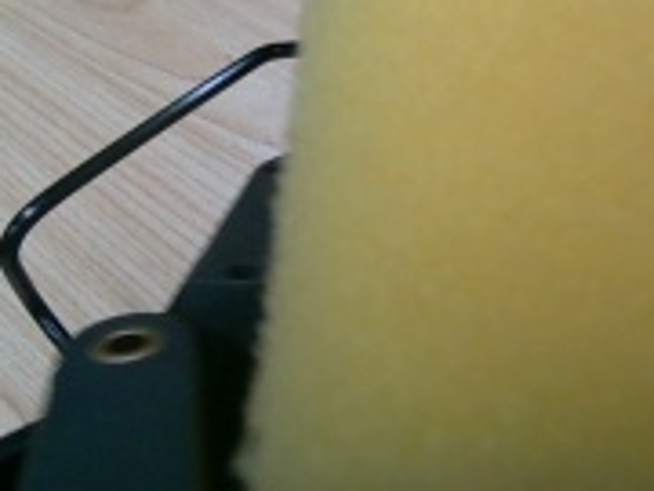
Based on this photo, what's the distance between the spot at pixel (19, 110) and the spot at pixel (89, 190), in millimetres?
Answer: Approximately 35 millimetres
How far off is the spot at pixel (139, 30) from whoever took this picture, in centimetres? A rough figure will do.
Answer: Approximately 23 centimetres
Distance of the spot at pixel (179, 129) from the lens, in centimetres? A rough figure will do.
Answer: Approximately 21 centimetres
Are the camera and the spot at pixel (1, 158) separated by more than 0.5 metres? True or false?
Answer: False
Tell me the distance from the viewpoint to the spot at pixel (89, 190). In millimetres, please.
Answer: Approximately 208 millimetres
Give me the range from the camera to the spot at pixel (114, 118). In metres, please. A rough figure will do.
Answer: Approximately 0.22 metres
